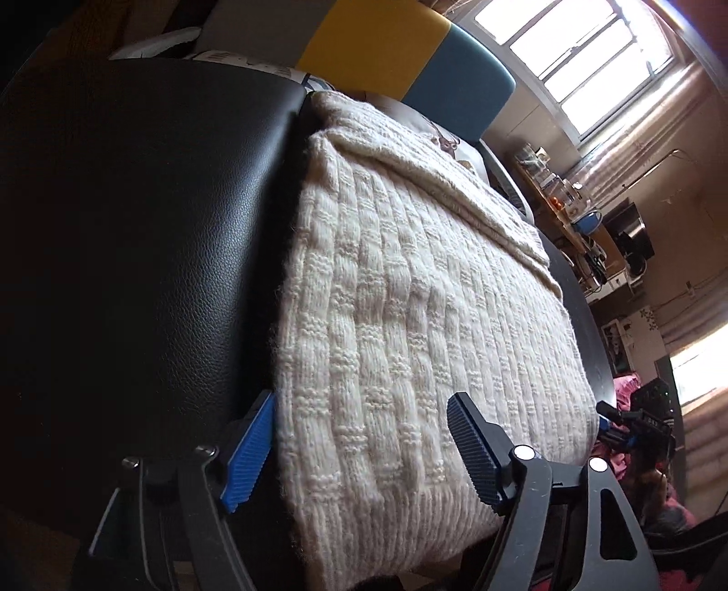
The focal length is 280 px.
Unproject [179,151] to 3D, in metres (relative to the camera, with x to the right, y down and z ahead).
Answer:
(-0.143, -0.129, 0.152)

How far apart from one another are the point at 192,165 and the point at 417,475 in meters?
0.246

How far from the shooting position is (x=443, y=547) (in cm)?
11.7

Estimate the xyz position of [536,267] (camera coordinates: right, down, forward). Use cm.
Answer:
(26.2, -7.7, 36.3)

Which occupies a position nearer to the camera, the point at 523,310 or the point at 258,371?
the point at 258,371

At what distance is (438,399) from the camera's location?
158mm

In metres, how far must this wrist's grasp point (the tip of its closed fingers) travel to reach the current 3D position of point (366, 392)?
0.006

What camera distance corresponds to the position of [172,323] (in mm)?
112

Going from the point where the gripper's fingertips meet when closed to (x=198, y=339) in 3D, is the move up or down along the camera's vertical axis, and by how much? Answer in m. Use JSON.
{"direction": "up", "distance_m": 0.024}

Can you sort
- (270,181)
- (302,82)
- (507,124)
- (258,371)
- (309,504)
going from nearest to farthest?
(309,504)
(258,371)
(270,181)
(302,82)
(507,124)

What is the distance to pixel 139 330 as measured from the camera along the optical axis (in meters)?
0.101

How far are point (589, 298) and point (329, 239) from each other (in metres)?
2.543

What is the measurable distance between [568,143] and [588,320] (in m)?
1.342

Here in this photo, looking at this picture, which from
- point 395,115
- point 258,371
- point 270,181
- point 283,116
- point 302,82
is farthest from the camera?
point 395,115

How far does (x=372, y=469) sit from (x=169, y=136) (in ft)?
0.919

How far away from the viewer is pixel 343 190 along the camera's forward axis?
0.617ft

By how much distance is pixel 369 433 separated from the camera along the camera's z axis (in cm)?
12.7

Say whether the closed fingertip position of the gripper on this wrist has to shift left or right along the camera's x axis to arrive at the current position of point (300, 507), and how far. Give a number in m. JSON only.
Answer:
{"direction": "left", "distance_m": 0.027}

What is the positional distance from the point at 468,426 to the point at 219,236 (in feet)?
0.534

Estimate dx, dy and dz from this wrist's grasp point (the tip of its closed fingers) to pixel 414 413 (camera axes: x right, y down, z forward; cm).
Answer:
(2.7, 1.7, 1.3)

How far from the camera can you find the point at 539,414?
211mm

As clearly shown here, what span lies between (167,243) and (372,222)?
0.137 metres

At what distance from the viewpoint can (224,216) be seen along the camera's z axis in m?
0.153

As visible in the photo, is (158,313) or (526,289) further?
(526,289)

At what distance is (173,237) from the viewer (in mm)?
128

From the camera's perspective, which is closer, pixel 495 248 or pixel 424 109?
pixel 495 248

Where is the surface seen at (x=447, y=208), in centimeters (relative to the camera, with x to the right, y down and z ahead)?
(9.4, -12.2, 28.5)
